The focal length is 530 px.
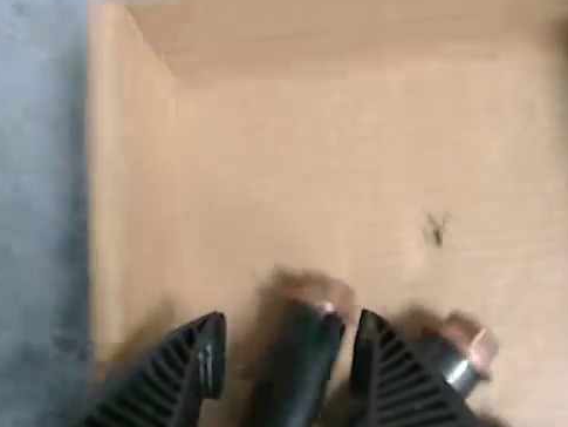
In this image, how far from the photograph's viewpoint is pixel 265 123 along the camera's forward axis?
17.5 centimetres

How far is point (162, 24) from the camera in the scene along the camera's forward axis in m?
0.156

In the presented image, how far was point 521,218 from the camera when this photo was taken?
163mm

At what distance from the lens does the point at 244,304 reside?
15.8 cm

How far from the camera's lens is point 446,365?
0.450ft

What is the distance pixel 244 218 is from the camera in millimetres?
166

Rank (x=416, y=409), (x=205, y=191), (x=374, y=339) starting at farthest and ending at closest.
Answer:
1. (x=205, y=191)
2. (x=374, y=339)
3. (x=416, y=409)

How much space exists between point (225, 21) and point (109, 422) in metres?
0.117

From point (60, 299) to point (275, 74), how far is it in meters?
0.101

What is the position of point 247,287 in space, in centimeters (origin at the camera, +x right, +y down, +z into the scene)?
(-1.1, 2.3, 15.9)

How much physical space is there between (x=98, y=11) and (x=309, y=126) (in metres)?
0.071

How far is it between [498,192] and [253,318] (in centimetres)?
8.4

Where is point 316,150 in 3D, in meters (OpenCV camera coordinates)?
(0.011, -0.020, 0.172)

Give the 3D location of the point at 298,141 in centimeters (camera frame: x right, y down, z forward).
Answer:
(0.5, -2.3, 17.3)

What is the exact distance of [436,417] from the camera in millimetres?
90

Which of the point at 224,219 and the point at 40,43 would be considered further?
the point at 40,43

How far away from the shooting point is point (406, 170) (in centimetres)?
16.8

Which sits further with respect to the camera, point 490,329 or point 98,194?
point 490,329

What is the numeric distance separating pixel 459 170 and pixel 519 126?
2.5 cm

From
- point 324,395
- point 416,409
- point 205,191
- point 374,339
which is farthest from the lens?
point 205,191

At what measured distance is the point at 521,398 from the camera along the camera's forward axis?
0.483ft

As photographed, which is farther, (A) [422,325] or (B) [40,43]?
(B) [40,43]

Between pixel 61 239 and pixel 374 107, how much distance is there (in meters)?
0.110
